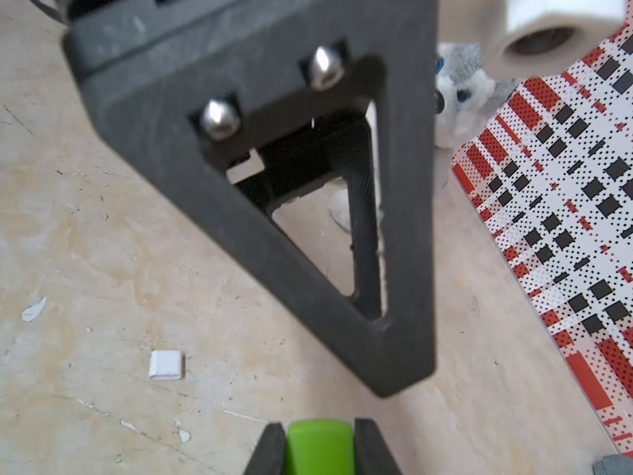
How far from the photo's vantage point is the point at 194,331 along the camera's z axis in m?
0.257

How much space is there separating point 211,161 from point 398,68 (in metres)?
0.039

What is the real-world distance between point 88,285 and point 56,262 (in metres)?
0.027

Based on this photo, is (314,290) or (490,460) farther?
(490,460)

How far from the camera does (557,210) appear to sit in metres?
0.525

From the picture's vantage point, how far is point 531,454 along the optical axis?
1.078ft

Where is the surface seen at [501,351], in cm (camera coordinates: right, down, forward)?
(21.4, 12.3, 40.1)

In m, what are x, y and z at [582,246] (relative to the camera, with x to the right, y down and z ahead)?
(0.373, 0.013, 0.492)

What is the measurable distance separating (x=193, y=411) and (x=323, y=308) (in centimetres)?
19.4

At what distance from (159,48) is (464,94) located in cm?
30.1

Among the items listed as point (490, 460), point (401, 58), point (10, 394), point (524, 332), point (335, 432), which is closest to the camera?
point (401, 58)

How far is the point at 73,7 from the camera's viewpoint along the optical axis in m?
0.065

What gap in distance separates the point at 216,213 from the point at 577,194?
1.922ft

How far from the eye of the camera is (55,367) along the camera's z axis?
20.6 centimetres

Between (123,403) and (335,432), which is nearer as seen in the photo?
(335,432)

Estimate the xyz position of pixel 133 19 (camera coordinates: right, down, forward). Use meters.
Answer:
(-0.032, -0.035, 0.063)

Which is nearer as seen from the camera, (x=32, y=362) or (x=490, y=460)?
(x=32, y=362)

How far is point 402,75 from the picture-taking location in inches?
2.67

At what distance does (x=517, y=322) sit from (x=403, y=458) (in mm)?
269

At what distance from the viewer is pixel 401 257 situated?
0.076 meters

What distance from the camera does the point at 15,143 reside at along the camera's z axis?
284mm

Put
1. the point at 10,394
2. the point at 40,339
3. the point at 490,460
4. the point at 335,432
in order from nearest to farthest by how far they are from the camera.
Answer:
the point at 335,432, the point at 10,394, the point at 40,339, the point at 490,460

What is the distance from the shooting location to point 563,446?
0.354 metres
